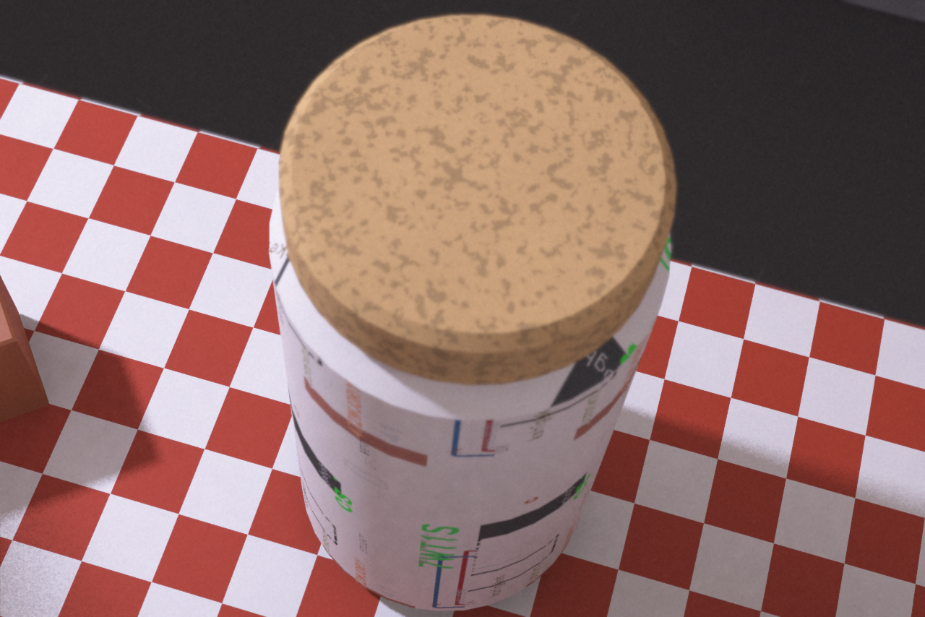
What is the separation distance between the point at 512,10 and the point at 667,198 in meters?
1.330

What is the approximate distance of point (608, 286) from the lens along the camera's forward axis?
19.9 cm

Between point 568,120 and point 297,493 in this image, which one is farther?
point 297,493

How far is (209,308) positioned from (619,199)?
0.159 metres

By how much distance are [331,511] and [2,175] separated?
13.8 centimetres

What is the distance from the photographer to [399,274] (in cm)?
19.9

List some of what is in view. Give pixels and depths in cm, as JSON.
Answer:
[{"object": "jar", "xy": [464, 297], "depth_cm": 19.8}]

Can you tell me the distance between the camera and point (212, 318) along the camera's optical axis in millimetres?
340

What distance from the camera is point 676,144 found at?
1436 millimetres

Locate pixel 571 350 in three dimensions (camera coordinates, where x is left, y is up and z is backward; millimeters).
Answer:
(-16, -6, -203)

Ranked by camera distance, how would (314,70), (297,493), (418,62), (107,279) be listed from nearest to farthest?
(418,62) < (297,493) < (107,279) < (314,70)

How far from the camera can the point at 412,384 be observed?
0.688 feet

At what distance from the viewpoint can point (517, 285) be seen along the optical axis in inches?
7.83

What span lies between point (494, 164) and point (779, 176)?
1261mm

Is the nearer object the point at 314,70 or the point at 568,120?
the point at 568,120

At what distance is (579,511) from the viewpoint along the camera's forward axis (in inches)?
11.43

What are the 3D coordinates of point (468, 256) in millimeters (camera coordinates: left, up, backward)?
(-1, 7, -201)

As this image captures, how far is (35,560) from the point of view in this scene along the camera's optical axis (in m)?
0.311
